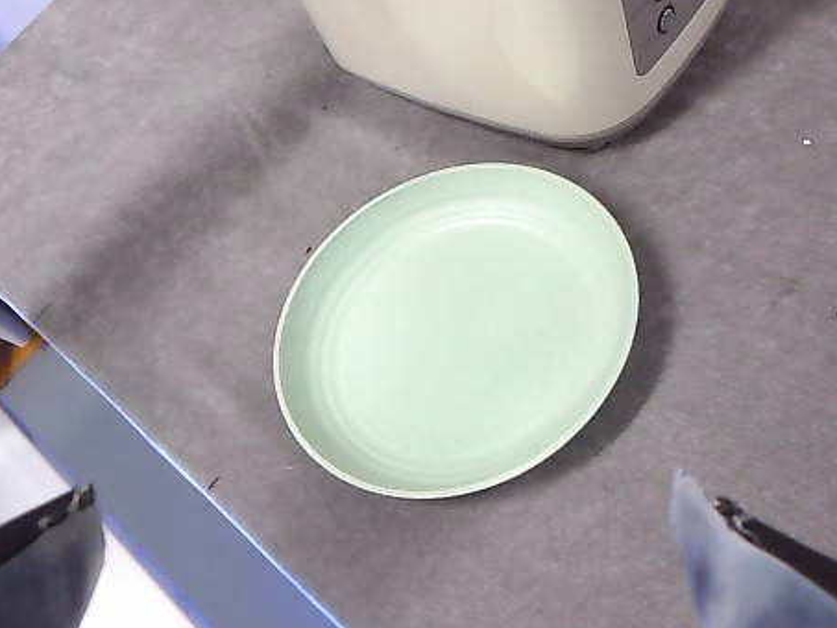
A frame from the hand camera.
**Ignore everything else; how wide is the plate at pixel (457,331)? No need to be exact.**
about 197 mm

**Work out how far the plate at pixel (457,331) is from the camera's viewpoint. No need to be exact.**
about 450 mm

